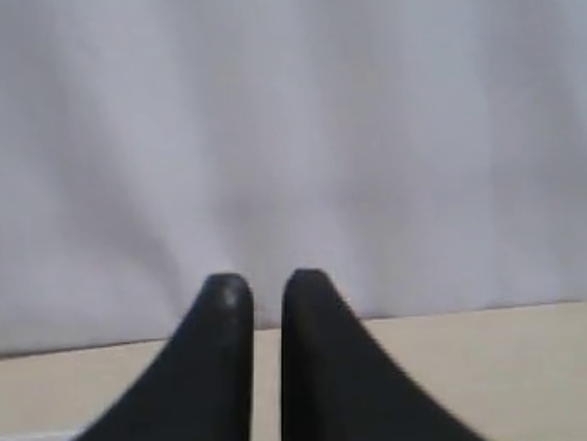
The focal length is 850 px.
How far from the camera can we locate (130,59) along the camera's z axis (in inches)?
26.16

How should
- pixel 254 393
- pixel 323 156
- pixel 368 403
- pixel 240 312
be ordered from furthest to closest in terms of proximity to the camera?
1. pixel 323 156
2. pixel 254 393
3. pixel 240 312
4. pixel 368 403

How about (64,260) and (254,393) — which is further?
(64,260)

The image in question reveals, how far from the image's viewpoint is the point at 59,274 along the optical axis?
731mm

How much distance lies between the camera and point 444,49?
66.0 centimetres

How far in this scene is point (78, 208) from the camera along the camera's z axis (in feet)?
2.328

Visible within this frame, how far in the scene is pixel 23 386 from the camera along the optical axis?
695 mm

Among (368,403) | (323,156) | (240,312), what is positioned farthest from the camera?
(323,156)

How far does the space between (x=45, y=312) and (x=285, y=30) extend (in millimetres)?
323

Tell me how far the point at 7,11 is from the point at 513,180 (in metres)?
0.426

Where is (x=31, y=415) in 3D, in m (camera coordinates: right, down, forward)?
(-0.197, 0.146, 0.649)

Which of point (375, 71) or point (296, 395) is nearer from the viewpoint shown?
point (296, 395)

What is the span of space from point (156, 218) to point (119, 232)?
0.111ft

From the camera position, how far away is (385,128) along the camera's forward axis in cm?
68.3

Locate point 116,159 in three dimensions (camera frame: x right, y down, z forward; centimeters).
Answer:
(-14.6, -5.0, 69.4)

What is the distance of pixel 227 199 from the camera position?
0.705 m

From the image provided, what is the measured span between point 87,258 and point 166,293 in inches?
2.92

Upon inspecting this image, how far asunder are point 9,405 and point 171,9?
33.4 cm

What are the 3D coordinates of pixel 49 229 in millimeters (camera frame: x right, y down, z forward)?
(-207, 8, 716)

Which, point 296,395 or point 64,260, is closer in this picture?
point 296,395

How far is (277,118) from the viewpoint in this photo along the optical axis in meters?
0.680

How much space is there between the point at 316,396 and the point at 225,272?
0.645 m

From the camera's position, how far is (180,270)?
72.7 centimetres
